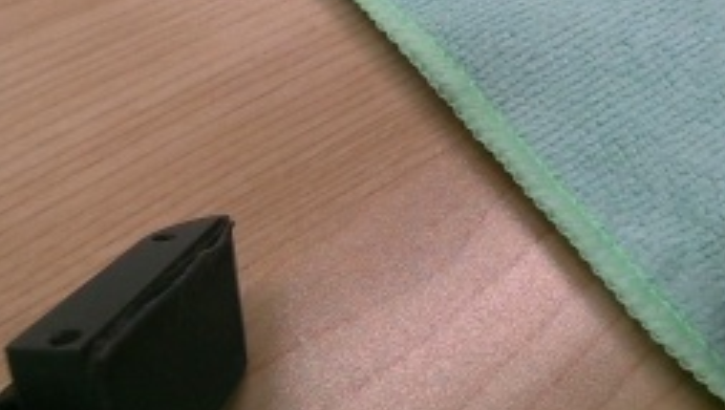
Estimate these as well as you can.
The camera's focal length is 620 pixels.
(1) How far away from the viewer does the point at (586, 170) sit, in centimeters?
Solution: 10.0 cm
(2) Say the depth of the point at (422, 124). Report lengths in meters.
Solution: 0.121 m
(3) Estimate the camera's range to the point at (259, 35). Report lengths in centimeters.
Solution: 13.7 cm
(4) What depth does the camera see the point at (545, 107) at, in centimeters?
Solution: 10.8 cm
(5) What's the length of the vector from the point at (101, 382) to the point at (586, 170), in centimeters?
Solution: 7.6 cm
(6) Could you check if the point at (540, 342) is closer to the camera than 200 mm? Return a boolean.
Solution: true
